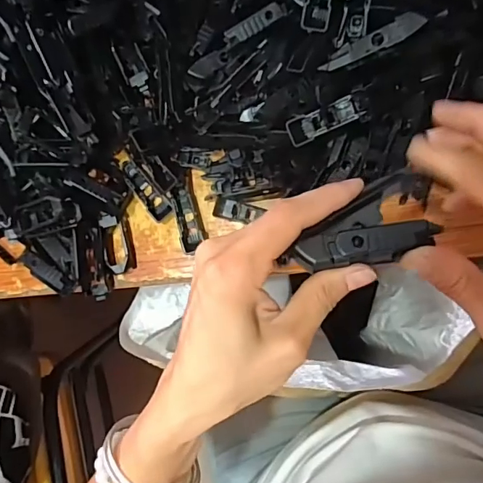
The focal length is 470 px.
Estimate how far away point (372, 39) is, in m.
0.278
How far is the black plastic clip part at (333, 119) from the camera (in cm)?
31.6
